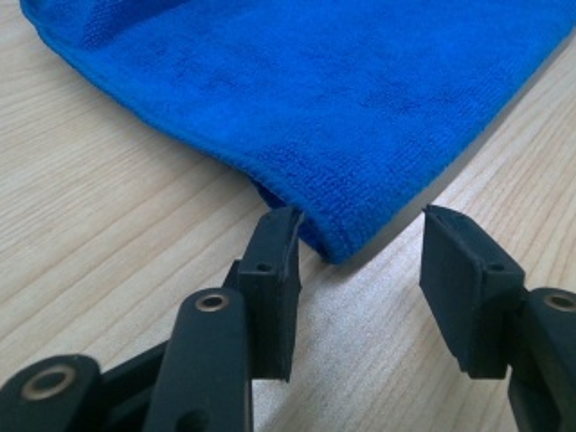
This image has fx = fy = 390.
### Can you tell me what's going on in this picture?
A black robotic gripper is positioned with its open jaws near the corner of a blue cloth lying on a light wood-grain surface.

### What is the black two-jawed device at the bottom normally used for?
Gripping and picking up objects

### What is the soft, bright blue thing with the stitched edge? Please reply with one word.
Towel

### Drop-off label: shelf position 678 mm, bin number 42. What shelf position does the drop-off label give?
The label gives a shelf position of 678 mm.

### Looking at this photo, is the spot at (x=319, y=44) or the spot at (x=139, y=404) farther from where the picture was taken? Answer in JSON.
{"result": "spot at (x=319, y=44)"}

